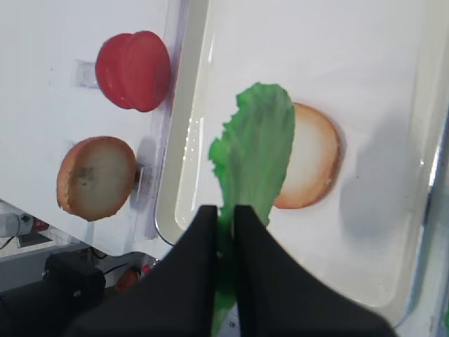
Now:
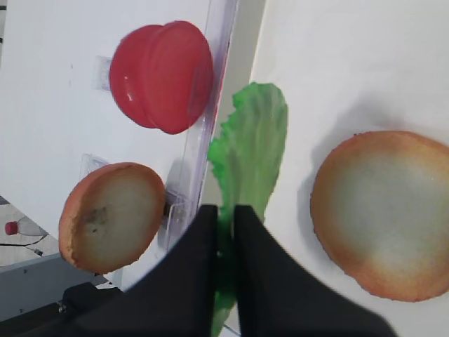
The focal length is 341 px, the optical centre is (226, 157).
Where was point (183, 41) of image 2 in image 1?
[148, 45]
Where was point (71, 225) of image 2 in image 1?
[67, 176]
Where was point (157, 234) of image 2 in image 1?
[130, 196]
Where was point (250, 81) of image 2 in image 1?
[198, 75]
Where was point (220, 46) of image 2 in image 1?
[175, 50]
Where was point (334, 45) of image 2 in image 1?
[252, 49]
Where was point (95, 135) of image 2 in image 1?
[73, 125]
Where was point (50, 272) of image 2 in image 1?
[18, 270]
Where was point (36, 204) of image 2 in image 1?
[16, 190]
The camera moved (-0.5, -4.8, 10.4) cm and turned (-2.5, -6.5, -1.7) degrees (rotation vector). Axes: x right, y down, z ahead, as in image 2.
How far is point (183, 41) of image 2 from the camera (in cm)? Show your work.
Match in image 1: (148, 45)
Lens distortion: small
With the camera's turn undone = (148, 45) rotated by (2.5, 6.5, 1.7) degrees = (191, 29)
Disparity in y = 29 - 41 = -12 px
Pixels from centre = 29 - 157 = -128 px
Depth = (focal length * move down - pixels from centre * move ahead) / disparity = (341 * (-4.8) - (-128) * 10.4) / (-12) = (-1636.8 - (-1331.2)) / (-12) = -305.6 / (-12) = 25.5 cm
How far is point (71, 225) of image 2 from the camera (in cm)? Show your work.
Match in image 1: (67, 176)
Lens distortion: small
With the camera's turn undone = (67, 176) rotated by (2.5, 6.5, 1.7) degrees = (112, 157)
Disparity in y = 157 - 225 = -68 px
Pixels from centre = 157 - 157 = 0 px
Depth = (focal length * move down - pixels from centre * move ahead) / disparity = (341 * (-4.8) - 0 * 10.4) / (-68) = (-1636.8 - 0) / (-68) = -1636.8 / (-68) = 24.1 cm
